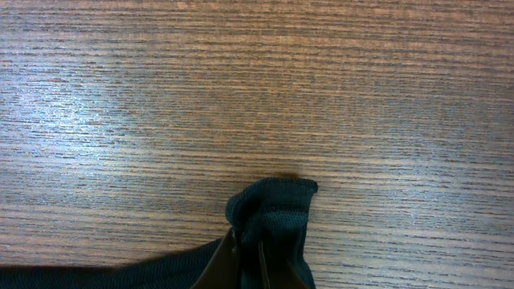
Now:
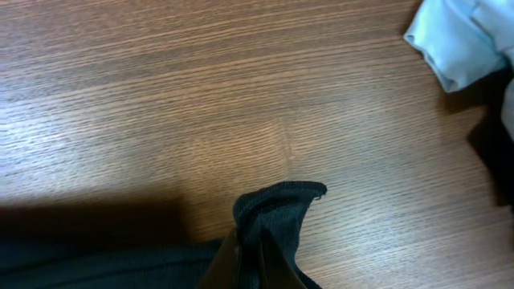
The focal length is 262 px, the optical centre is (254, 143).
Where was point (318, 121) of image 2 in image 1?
out of view
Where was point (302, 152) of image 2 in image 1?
out of view
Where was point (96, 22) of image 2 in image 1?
[197, 114]
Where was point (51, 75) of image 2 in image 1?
[101, 179]
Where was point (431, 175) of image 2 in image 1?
out of view
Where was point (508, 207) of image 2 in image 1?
out of view
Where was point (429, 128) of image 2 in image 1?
out of view
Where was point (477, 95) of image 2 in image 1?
out of view
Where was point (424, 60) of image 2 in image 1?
out of view
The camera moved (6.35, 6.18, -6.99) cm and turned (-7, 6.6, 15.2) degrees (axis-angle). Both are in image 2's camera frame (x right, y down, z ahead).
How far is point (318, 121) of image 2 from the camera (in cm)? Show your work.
In image 1: out of view, so can't triangulate
Estimated depth ≈ 19.3 cm
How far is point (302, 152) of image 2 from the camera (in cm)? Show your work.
In image 1: out of view, so can't triangulate
Estimated depth ≈ 19.5 cm
